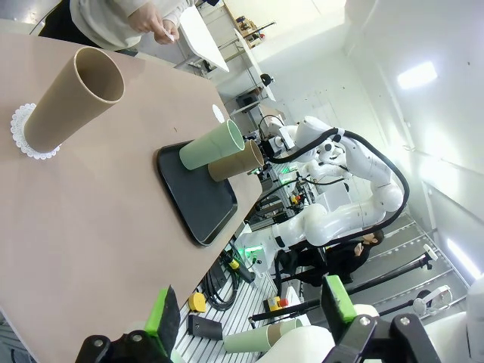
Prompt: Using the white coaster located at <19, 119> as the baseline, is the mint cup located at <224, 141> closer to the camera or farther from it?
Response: Farther

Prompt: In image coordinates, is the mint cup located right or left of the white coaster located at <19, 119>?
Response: Right

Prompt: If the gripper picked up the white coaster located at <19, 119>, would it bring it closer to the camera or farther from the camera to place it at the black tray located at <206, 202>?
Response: Farther

